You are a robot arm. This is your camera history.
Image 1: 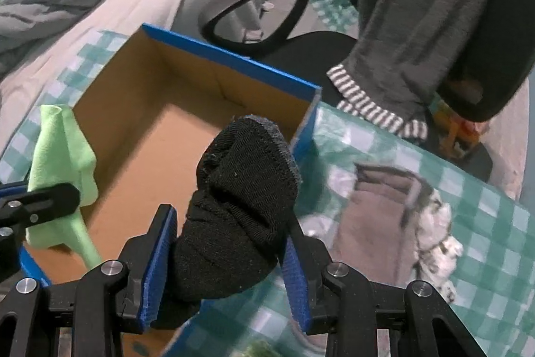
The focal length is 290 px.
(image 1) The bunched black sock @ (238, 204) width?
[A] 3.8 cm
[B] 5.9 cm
A
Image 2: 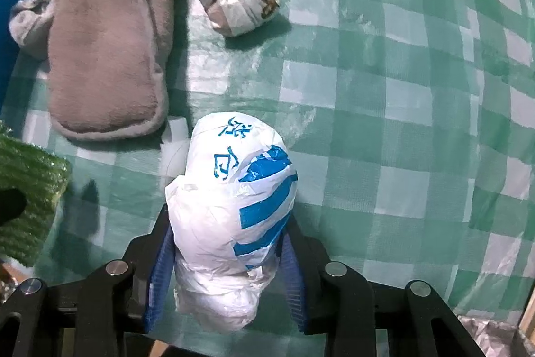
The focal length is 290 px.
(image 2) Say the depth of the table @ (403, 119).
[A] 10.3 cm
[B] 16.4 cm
B
